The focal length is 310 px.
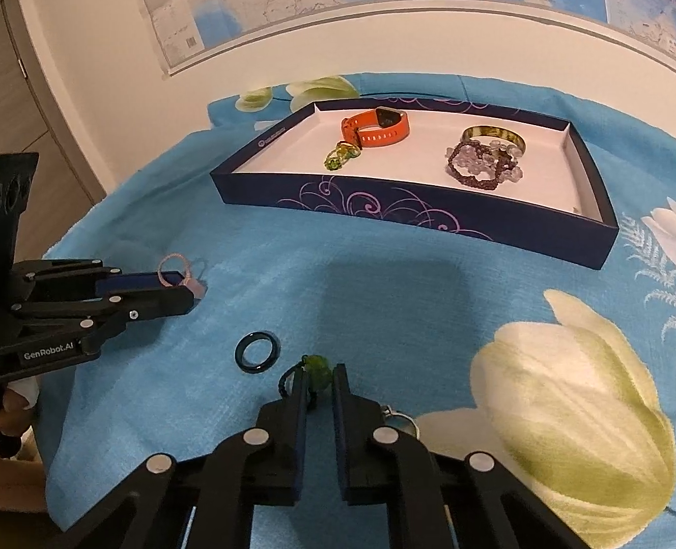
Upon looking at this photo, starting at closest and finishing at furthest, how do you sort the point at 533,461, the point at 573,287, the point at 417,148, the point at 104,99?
the point at 533,461, the point at 573,287, the point at 417,148, the point at 104,99

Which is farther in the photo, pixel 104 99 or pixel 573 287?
pixel 104 99

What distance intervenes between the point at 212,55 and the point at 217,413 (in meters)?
0.610

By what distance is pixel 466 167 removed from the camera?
217mm

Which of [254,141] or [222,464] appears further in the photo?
[254,141]

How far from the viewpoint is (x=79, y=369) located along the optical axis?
0.514 ft

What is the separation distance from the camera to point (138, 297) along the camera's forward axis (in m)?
0.148

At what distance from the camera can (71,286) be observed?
0.486ft

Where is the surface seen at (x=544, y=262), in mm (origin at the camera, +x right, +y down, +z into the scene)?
(119, -9, 151)

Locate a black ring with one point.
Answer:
(257, 351)

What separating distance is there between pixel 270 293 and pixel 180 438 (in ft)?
0.307

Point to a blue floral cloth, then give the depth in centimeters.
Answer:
[543,406], 9.9 centimeters

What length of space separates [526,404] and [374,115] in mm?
307

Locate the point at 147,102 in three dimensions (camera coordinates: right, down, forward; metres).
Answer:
(-0.483, -0.466, 0.616)

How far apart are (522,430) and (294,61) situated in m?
0.525

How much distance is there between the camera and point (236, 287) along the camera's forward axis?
0.601 feet

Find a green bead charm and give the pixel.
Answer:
[316,369]

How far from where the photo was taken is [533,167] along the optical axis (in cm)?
21.9

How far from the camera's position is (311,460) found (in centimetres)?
10.5

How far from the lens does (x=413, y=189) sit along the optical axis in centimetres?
17.1
